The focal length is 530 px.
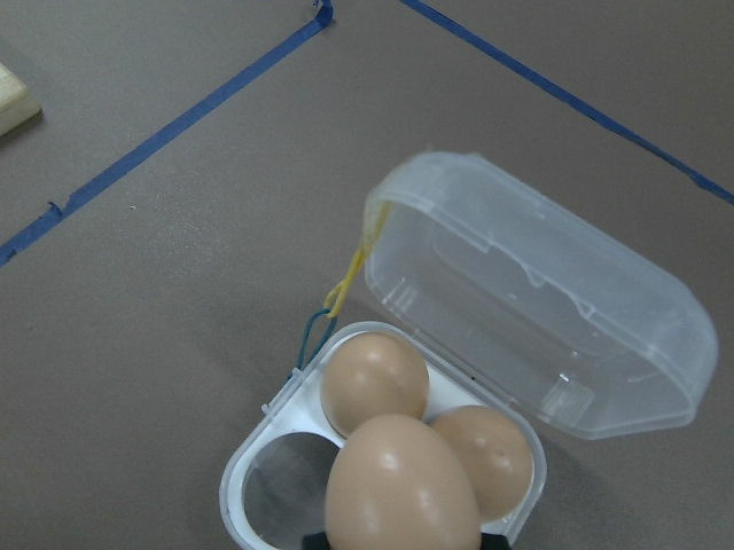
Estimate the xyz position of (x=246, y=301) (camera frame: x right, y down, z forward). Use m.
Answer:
(-0.061, 0.012, 0.267)

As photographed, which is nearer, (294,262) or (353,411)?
(353,411)

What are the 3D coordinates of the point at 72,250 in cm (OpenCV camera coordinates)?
(-15.0, -1.4, 27.1)

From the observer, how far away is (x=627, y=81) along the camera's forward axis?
36.2 centimetres

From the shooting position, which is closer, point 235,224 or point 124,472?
point 124,472

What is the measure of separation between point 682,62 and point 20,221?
0.43 meters

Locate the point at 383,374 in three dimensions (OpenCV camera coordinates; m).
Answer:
(0.006, 0.036, 0.198)

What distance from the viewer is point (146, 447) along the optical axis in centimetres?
23.4

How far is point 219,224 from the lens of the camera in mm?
285

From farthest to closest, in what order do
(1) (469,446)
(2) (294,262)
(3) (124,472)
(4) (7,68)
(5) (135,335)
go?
1. (4) (7,68)
2. (2) (294,262)
3. (5) (135,335)
4. (3) (124,472)
5. (1) (469,446)

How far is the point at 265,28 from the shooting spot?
353mm

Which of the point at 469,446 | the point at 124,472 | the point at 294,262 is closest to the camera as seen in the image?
the point at 469,446

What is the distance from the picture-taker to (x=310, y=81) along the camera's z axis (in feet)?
1.10

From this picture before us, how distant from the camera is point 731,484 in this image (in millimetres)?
250

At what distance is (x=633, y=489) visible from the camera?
0.802ft

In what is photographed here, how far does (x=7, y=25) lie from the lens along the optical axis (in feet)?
1.09

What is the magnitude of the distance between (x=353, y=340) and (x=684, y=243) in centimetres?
21.6

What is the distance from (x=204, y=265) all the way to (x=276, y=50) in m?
0.16

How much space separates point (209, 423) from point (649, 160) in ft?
0.98

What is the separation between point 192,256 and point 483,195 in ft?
0.52

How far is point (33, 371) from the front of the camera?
0.798ft

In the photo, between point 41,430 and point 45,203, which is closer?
point 41,430
